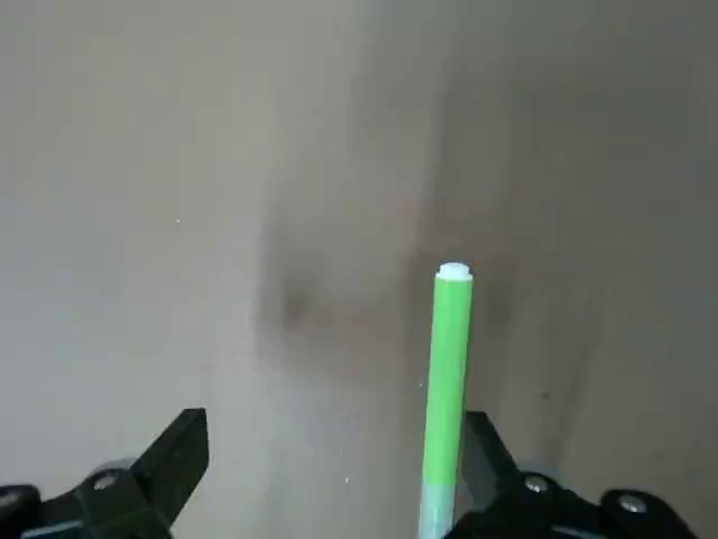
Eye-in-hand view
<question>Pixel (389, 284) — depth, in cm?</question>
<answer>19.1 cm</answer>
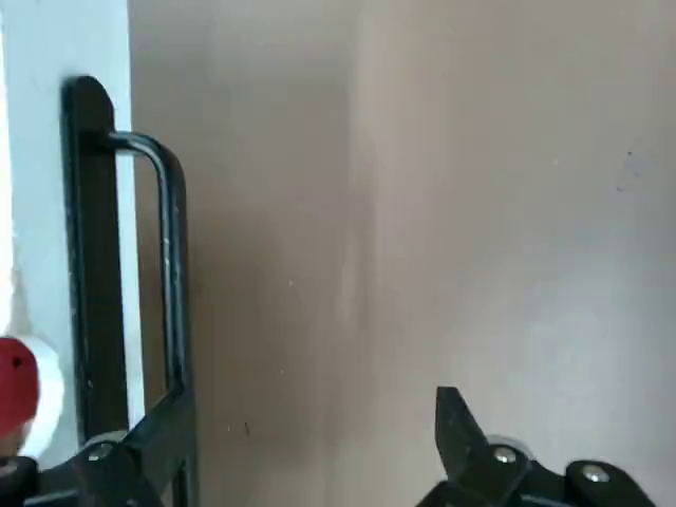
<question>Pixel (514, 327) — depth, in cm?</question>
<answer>31.2 cm</answer>
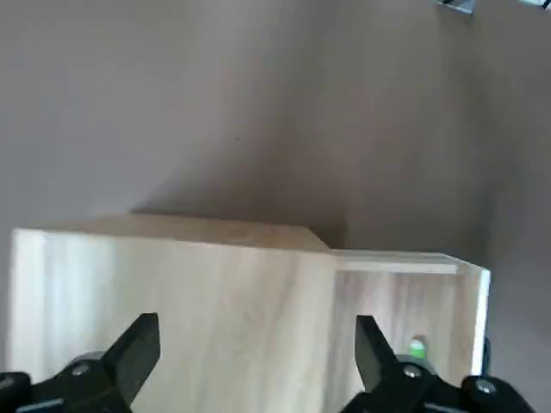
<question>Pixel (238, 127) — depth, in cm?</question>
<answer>47.2 cm</answer>
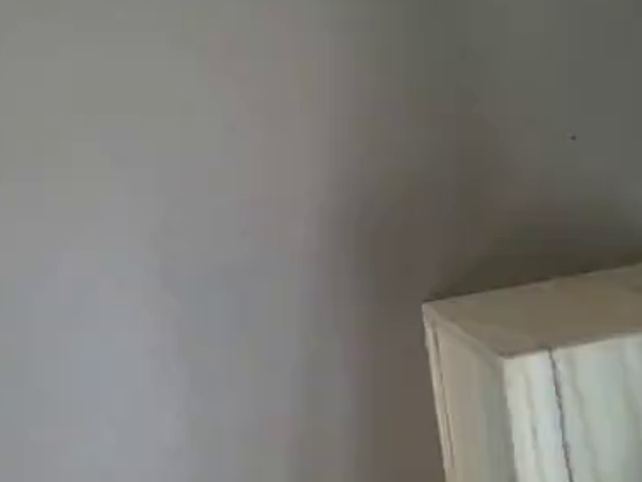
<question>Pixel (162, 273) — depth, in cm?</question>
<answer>56.3 cm</answer>
